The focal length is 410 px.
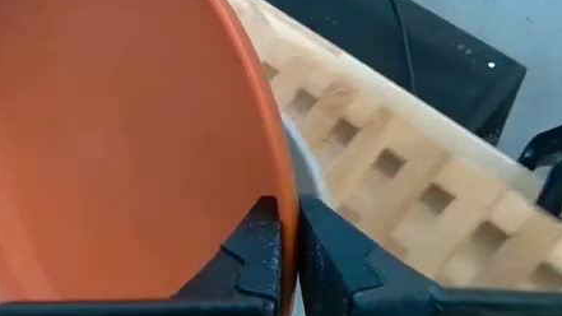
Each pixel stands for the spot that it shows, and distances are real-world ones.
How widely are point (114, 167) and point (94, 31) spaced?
0.051 meters

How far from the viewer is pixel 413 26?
709 millimetres

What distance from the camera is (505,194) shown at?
192 millimetres

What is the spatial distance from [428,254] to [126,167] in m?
0.141

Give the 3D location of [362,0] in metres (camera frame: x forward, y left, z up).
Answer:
(0.735, -0.143, 0.280)

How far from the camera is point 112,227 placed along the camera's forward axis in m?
0.160

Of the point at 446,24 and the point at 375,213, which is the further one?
the point at 446,24

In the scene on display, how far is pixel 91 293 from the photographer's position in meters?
0.163

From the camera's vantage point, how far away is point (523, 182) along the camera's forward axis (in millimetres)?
340

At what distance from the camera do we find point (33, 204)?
176 mm

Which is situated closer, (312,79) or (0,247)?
(0,247)

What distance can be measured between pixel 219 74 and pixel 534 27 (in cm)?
126.0

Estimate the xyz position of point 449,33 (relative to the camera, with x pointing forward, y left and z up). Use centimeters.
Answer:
(69.4, -27.5, 20.5)

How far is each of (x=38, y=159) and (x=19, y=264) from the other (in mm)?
48

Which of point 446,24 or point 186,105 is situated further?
point 446,24

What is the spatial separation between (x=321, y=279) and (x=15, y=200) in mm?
163

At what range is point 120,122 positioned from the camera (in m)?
0.148

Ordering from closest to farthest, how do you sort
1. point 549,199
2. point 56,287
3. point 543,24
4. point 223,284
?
point 223,284 < point 56,287 < point 549,199 < point 543,24

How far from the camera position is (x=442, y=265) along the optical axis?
19.7 cm

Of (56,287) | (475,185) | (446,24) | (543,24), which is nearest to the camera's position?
(56,287)

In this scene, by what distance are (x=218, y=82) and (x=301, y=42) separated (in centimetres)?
12.4

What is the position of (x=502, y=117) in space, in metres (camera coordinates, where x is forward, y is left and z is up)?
(0.698, -0.359, 0.066)

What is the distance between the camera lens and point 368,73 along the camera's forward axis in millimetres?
379
